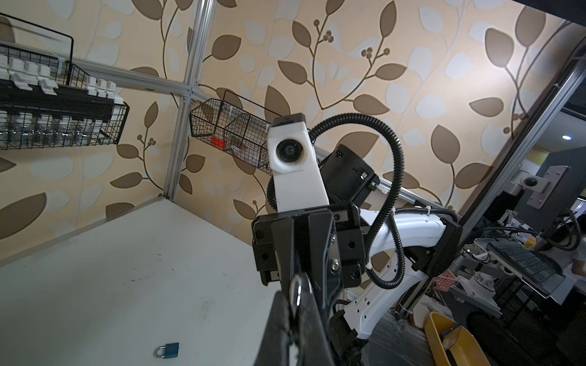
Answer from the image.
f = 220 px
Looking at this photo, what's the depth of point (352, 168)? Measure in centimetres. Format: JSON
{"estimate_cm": 26}
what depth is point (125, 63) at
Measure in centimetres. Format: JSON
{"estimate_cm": 57}
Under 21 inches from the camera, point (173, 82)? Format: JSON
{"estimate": false}
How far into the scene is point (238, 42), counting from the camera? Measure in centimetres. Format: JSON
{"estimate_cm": 73}
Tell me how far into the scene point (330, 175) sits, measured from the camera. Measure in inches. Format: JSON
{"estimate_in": 10}
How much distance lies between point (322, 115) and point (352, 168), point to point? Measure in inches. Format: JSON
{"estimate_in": 20}
